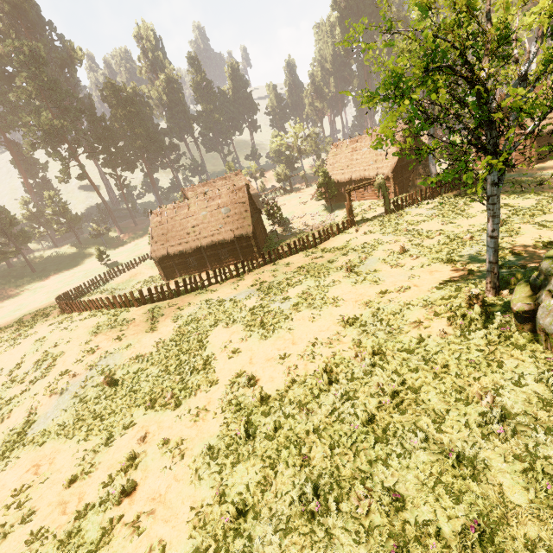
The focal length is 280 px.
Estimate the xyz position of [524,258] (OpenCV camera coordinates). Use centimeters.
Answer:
(1116, -80, 1242)

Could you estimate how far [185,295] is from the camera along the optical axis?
21.3 m

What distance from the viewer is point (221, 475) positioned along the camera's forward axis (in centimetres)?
782

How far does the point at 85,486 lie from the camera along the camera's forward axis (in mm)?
9336

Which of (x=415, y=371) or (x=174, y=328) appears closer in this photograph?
(x=415, y=371)

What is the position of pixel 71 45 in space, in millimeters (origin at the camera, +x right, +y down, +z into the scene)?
(-44647, -50287, 60156)

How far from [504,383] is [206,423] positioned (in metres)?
9.23

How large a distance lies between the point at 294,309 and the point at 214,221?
65.3ft

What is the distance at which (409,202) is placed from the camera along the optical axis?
2669 cm

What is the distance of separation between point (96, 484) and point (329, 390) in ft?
27.8

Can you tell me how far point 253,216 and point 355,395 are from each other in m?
29.1

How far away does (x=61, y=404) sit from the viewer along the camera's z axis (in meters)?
13.6

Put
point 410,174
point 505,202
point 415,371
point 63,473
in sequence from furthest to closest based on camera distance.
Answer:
point 410,174, point 505,202, point 63,473, point 415,371

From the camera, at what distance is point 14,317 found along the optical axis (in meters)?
32.4

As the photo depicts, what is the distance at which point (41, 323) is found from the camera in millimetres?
23453

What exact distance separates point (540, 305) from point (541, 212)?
15182 millimetres

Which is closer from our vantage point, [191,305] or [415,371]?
[415,371]

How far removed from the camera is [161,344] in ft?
53.5

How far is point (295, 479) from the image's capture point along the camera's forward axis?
22.3 ft

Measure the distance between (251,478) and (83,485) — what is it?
6.52 metres

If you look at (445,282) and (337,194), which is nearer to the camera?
(445,282)

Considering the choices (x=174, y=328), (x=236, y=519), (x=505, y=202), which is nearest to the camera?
(x=236, y=519)

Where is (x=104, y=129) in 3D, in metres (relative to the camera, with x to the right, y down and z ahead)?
(-35.93, -30.70, 57.62)
